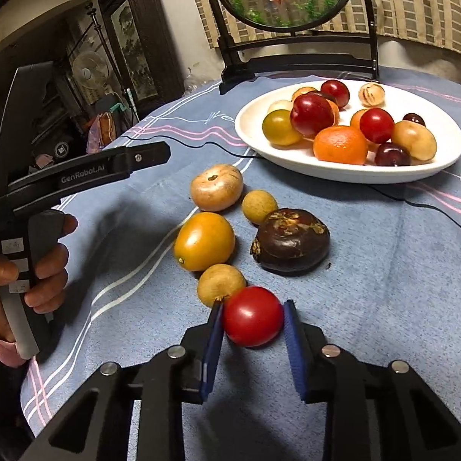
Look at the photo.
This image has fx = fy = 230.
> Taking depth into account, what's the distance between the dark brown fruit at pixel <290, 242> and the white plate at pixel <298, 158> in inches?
2.6 in
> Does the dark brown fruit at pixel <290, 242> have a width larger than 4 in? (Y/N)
N
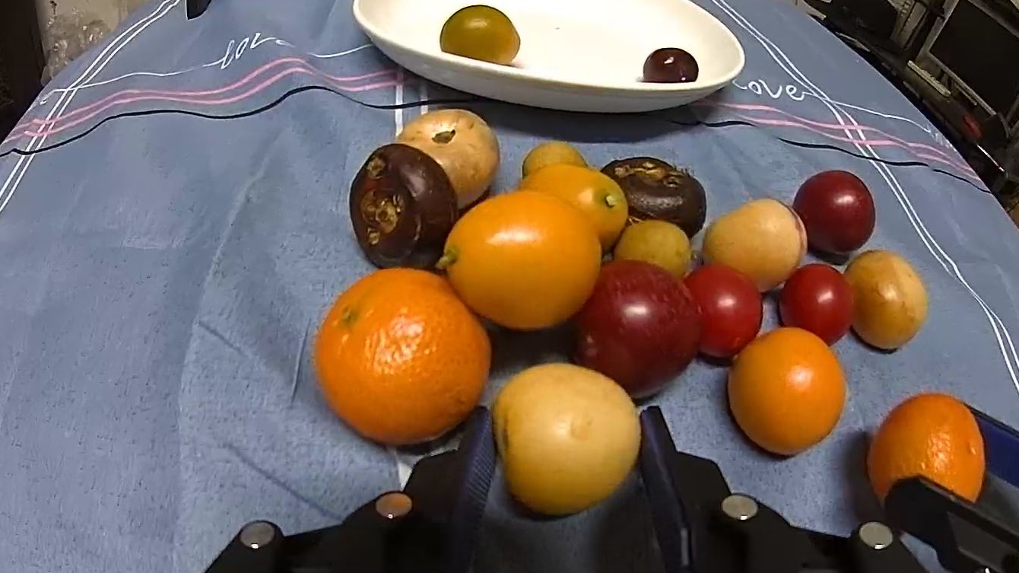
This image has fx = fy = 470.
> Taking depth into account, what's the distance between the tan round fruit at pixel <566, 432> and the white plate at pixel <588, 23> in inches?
12.3 in
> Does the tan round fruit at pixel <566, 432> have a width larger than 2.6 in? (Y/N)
N
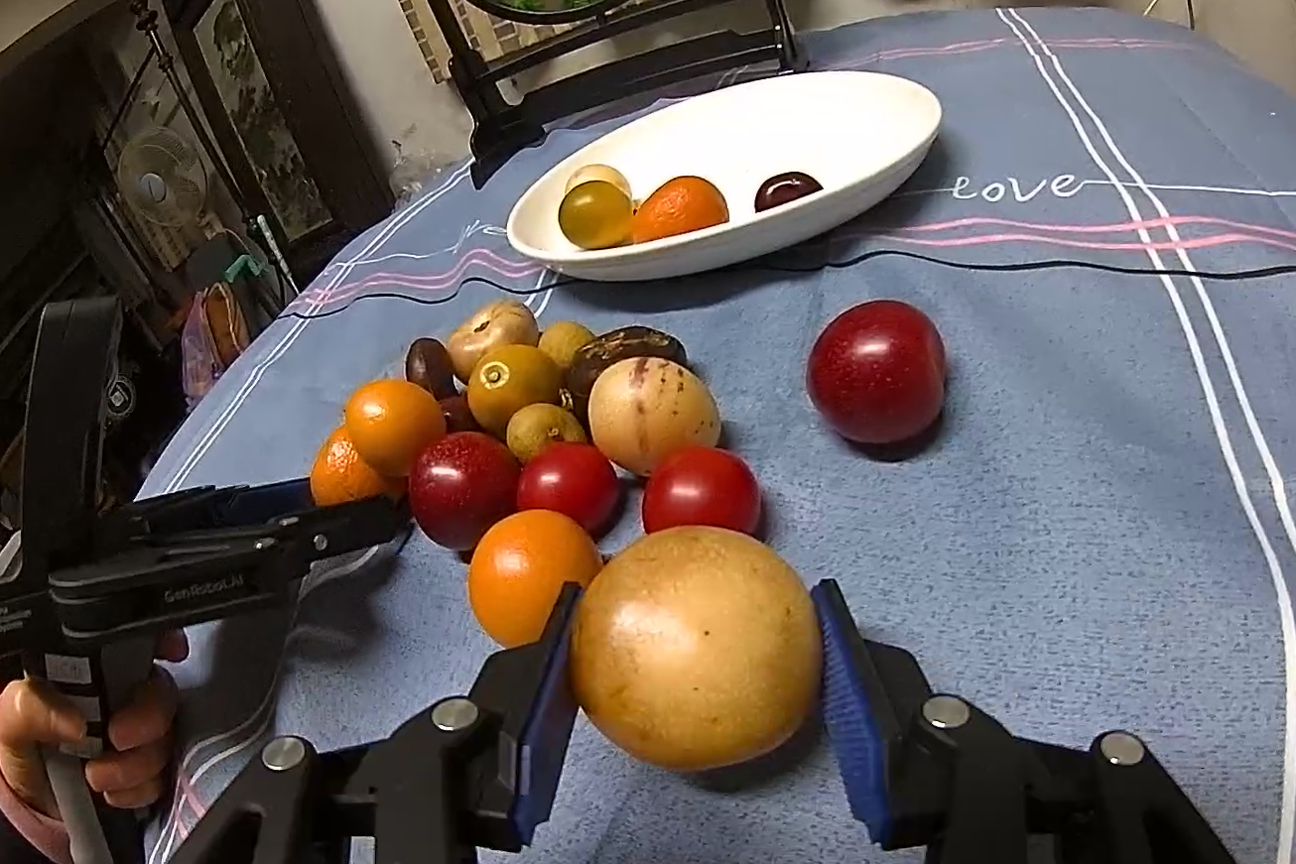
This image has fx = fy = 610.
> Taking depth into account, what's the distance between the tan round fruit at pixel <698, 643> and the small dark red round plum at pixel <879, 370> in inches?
3.6 in
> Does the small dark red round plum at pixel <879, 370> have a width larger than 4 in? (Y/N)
N
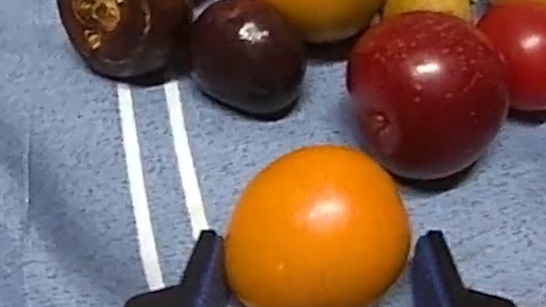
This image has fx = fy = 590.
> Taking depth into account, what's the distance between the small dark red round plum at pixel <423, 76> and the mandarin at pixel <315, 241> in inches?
1.7 in
